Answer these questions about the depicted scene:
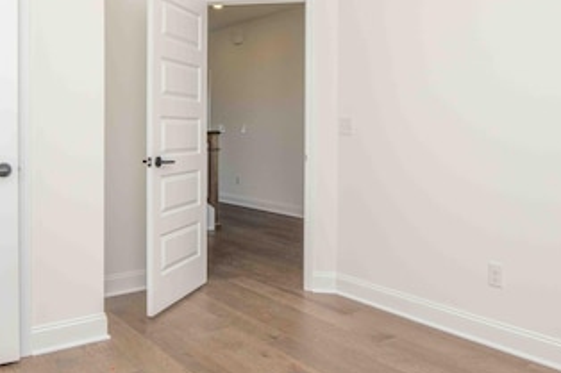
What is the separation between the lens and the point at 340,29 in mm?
3669

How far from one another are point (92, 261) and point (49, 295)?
0.27 meters

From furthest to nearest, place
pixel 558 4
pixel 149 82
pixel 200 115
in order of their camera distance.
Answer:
pixel 200 115, pixel 149 82, pixel 558 4

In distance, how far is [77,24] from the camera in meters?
2.70

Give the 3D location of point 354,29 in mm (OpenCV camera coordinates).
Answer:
(513, -1110, 3574)

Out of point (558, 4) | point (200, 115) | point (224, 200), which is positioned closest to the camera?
point (558, 4)

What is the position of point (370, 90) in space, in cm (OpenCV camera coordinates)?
(61, -67, 351)

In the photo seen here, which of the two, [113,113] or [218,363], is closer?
[218,363]

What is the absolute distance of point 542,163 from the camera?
2750 millimetres

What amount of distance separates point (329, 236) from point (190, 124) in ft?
4.24

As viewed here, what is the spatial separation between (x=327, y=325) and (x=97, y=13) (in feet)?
7.39

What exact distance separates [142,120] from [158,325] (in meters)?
1.48

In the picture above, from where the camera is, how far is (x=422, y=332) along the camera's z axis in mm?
3170

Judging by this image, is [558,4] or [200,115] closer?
[558,4]

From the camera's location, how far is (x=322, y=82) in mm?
3742

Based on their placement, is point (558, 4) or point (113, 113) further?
point (113, 113)

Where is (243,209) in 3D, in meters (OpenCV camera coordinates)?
(-0.53, 0.30, 7.37)

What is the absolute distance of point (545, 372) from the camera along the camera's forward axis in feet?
8.93

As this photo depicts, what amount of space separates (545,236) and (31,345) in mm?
2706

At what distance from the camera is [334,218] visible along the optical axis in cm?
383

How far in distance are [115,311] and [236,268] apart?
123cm

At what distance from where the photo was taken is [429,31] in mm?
3155

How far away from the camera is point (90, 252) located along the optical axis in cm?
288
